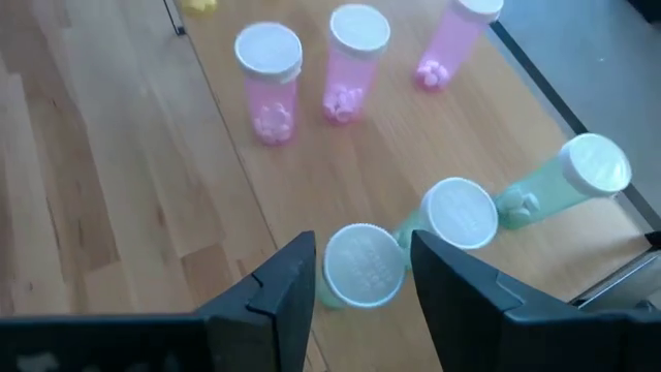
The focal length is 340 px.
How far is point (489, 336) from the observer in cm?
6.4

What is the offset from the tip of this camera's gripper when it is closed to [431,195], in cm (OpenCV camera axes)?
(2.2, -1.5, 0.8)

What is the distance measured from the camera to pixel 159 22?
1.281ft

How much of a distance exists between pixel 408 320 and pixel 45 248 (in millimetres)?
307

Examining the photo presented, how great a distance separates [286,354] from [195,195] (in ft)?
0.92

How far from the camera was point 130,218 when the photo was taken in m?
0.30

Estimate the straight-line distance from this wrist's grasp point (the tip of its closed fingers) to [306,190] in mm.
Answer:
75

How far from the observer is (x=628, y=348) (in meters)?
0.04

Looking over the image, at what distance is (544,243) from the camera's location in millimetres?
185

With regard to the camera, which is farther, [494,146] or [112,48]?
[112,48]

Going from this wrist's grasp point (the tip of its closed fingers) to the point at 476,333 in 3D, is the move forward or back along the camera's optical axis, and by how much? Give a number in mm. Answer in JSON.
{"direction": "back", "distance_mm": 41}

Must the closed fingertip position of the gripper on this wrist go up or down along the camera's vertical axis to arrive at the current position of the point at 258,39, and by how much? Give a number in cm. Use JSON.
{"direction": "up", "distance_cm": 7.7}

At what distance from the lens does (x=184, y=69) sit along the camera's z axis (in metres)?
0.37

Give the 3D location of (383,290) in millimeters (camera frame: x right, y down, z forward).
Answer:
(14, 31, 100)

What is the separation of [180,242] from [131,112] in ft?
0.49

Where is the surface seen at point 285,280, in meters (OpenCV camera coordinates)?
(-0.011, 0.020, 0.071)

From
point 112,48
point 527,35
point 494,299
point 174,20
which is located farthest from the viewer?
point 527,35

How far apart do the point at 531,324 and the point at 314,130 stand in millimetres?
155

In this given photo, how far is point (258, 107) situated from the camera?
0.511ft

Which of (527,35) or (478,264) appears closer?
(478,264)

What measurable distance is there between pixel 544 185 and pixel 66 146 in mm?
393

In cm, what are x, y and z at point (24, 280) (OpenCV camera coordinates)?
(-25.5, 7.6, 27.0)

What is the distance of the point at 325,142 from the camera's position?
0.19m

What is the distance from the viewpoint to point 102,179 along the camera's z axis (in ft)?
1.02

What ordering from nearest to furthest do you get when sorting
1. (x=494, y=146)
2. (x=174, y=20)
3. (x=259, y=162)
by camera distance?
(x=259, y=162) < (x=494, y=146) < (x=174, y=20)

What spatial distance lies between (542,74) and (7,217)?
197.3 cm
